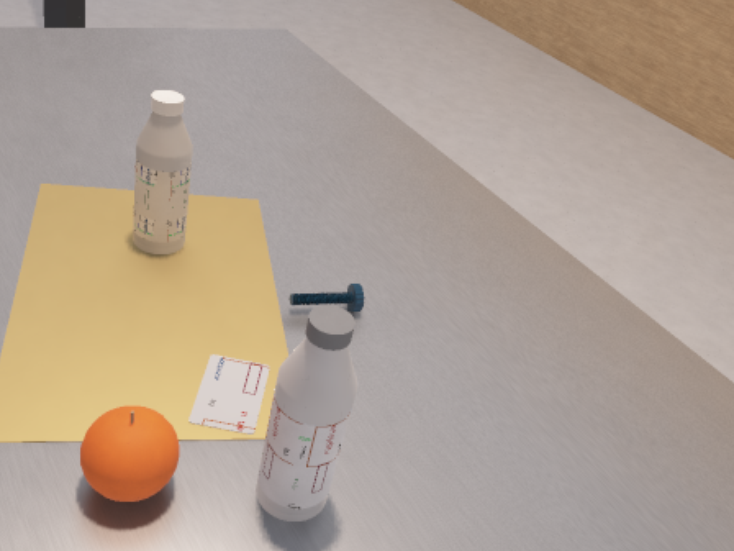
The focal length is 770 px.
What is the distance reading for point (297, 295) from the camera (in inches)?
29.78

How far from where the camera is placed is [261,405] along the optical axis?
25.58 inches

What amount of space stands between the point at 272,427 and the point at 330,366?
71 mm

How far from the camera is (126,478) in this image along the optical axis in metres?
0.511

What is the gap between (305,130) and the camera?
1118 mm

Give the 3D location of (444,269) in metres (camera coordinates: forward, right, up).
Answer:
(0.890, 0.089, 0.006)

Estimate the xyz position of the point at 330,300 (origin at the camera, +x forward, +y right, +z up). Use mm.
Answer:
(768, -37, -25)

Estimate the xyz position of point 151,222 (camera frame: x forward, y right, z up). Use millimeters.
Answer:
(773, -217, 53)

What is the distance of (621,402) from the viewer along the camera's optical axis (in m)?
0.759

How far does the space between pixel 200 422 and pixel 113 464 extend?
115 millimetres

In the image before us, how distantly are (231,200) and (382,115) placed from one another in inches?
15.58

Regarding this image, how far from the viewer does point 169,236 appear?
78.8 centimetres

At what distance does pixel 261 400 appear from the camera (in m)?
0.653

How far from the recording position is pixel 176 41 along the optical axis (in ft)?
4.250

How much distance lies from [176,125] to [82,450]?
1.098ft

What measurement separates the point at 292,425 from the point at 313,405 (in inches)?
1.01

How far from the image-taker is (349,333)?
48.5cm
